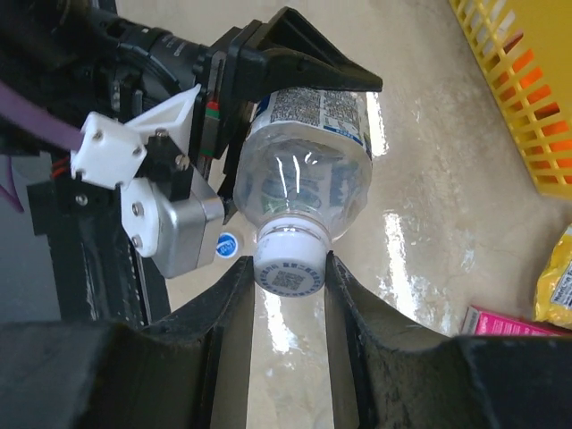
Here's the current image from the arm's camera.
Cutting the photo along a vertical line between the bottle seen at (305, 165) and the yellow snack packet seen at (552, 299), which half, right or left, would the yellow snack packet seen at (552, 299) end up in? Right.
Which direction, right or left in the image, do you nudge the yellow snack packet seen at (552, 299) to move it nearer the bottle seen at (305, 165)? Left.
